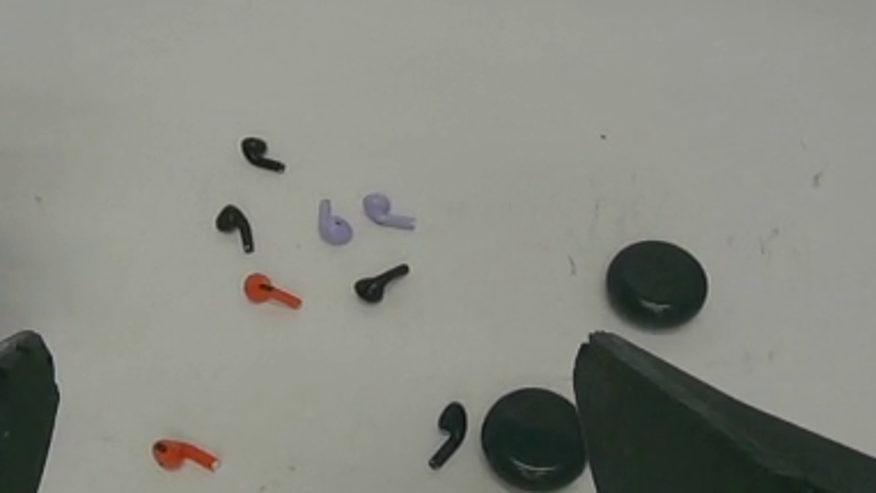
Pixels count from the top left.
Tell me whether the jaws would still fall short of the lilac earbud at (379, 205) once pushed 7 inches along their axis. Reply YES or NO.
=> YES
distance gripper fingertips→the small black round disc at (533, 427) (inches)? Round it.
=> 11
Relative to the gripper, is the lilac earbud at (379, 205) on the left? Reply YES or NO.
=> NO
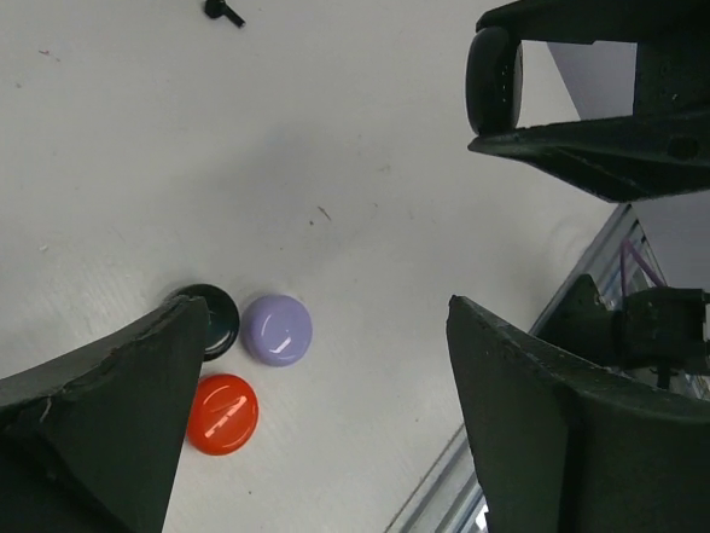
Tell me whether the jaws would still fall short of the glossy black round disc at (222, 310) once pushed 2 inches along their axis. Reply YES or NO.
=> YES
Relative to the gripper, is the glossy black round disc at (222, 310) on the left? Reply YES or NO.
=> YES
